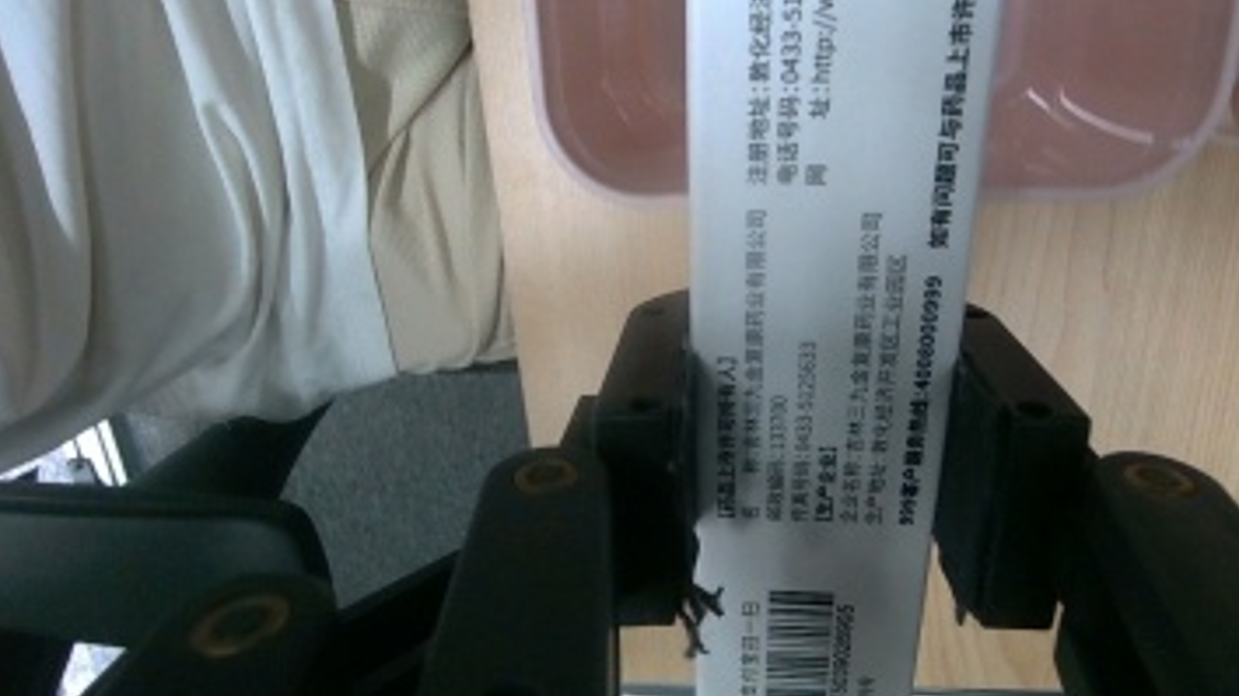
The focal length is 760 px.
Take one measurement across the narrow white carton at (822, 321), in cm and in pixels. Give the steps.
Physical span ~ 3.0 cm
Edges: (694, 321), (960, 321)
Span in the image = 960 - 694 = 266 px
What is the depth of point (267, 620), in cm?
5.6
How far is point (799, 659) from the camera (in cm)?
10.5
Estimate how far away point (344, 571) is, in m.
1.19
